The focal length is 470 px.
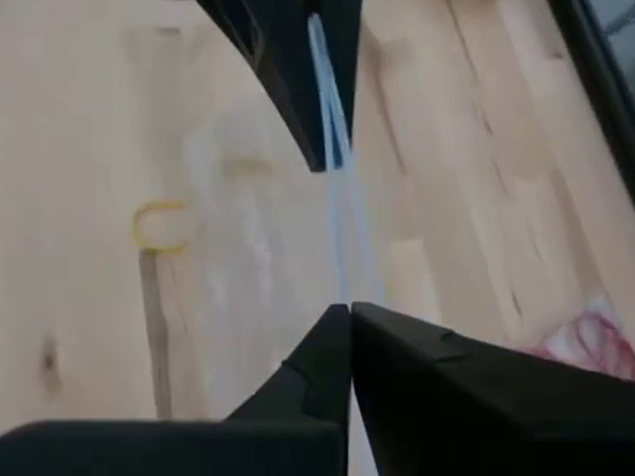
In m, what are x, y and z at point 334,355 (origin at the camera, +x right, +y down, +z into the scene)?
(0.003, 0.019, 0.078)

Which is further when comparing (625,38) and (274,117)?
(625,38)

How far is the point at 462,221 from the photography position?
32.6cm

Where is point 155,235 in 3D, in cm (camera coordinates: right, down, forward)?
(-9.5, -0.2, 27.3)

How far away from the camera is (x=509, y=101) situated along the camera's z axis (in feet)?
1.211

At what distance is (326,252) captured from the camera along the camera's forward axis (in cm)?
29.6

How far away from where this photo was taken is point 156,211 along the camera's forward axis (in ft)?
0.912

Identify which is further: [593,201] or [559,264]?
[593,201]

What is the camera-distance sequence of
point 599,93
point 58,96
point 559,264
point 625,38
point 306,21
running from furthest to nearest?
point 625,38 → point 599,93 → point 559,264 → point 58,96 → point 306,21

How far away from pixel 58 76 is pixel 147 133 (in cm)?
6.6

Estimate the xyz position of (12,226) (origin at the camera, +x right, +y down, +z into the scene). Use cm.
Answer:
(-17.0, -0.6, 25.6)

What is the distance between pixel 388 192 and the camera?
31.9 cm

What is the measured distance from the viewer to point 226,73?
1.045 ft

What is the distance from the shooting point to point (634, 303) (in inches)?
13.35

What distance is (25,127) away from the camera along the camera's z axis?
0.275m

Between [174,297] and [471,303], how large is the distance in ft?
0.611

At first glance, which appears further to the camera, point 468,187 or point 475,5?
point 475,5

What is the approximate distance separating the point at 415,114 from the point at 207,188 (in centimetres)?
16.1

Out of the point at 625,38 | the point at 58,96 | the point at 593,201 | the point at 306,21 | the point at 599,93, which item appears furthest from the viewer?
the point at 625,38

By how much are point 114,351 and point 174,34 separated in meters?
0.212

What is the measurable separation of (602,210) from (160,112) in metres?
0.325

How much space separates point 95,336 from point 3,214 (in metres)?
0.087

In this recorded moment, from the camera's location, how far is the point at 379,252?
30.5 centimetres
